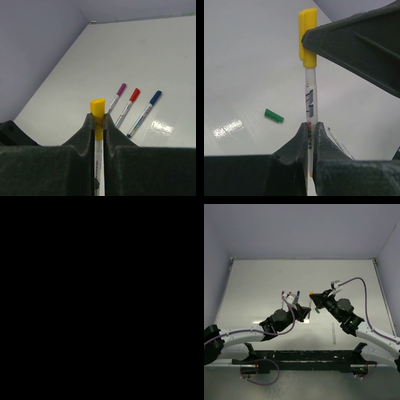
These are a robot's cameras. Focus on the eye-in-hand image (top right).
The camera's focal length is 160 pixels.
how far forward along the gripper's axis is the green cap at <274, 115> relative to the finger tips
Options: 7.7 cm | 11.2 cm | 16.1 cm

11.2 cm

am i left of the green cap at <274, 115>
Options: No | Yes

No

